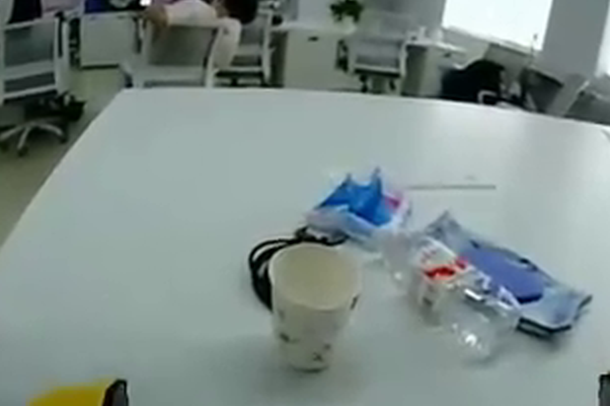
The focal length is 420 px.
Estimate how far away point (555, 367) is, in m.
0.340
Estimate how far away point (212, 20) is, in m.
1.952
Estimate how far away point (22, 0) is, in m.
1.846
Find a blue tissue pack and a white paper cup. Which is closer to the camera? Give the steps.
Blue tissue pack: at (553, 306), depth: about 40.3 cm
White paper cup: at (316, 280), depth: about 31.3 cm
Depths: 31.3 < 40.3
Closer to the camera: white paper cup
